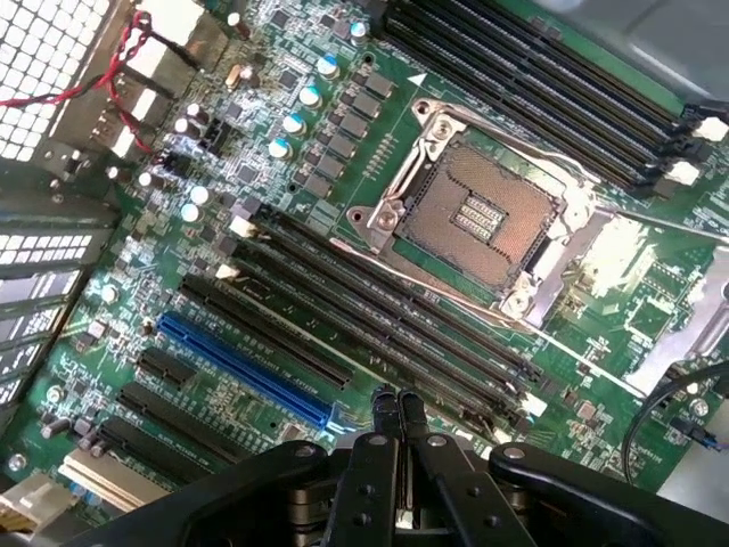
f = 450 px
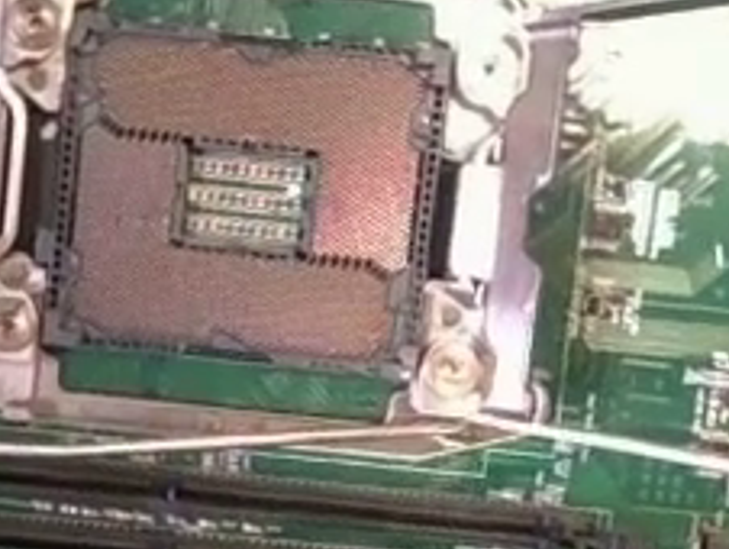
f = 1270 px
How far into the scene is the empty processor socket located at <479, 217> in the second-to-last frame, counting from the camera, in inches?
From where the picture was taken, the empty processor socket located at <479, 217> in the second-to-last frame is about 7.9 inches away.
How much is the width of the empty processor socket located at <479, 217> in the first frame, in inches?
Width-wise, the empty processor socket located at <479, 217> in the first frame comes in at 2.3 inches.
